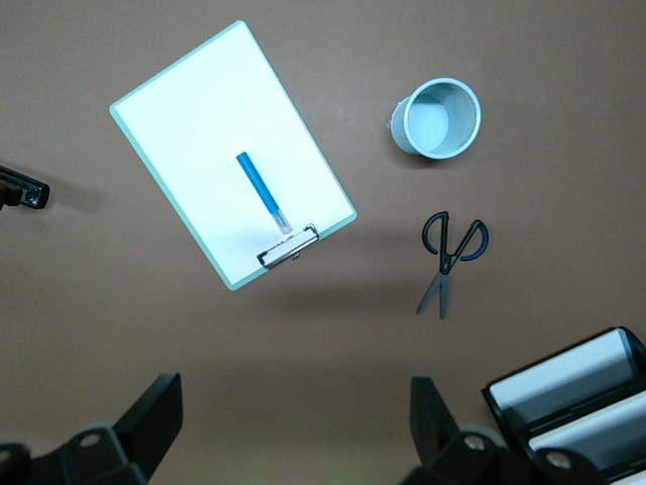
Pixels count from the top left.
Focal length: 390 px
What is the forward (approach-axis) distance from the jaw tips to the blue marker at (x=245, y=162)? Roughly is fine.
About 39 centimetres.
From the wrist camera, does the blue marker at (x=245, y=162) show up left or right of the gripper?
That's left.
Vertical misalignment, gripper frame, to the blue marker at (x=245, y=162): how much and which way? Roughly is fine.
13 centimetres up.
